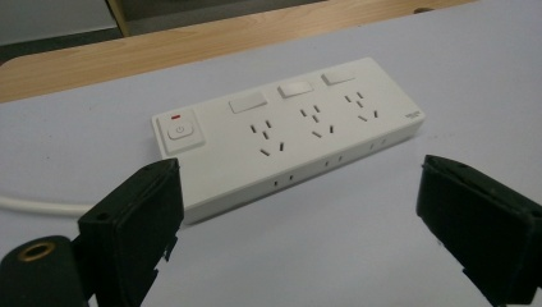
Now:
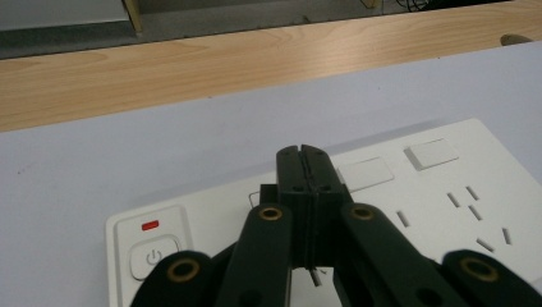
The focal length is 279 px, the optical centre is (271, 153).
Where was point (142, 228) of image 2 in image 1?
[171, 118]
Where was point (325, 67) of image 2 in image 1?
[281, 39]
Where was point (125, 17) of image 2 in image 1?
[114, 24]
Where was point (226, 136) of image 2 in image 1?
[214, 82]
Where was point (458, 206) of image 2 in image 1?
[350, 101]
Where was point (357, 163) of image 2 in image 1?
[291, 83]
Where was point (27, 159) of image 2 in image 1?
[92, 102]
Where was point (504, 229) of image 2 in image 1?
[375, 111]
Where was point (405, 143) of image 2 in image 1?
[323, 72]
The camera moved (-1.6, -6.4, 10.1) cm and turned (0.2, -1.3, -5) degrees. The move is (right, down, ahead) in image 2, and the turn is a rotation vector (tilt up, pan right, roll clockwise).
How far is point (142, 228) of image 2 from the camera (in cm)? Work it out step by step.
Same point in image 1: (171, 118)
Lens distortion: small
Without the rotation = (171, 118) rotated by (-0.2, 1.3, 5) degrees = (181, 111)
Disparity in y = 111 - 228 = -117 px
Pixels from centre = 111 - 153 = -42 px
Depth = (focal length × move down - pixels from centre × move ahead) / disparity = (279 × (-6.4) - (-42) × 10.1) / (-117) = (-1785.6 - (-424.2)) / (-117) = -1361.4 / (-117) = 11.6 cm
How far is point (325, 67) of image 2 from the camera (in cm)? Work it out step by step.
Same point in image 1: (281, 39)
Lens distortion: small
Without the rotation = (281, 39) rotated by (-0.2, 1.3, 5) degrees = (297, 42)
Disparity in x = 297 - 325 = -28 px
Pixels from centre = 297 - 271 = 26 px
Depth = (focal length × move right - pixels from centre × move ahead) / disparity = (279 × (-1.6) - 26 × 10.1) / (-28) = (-446.4 - 262.6) / (-28) = -709 / (-28) = 25.3 cm
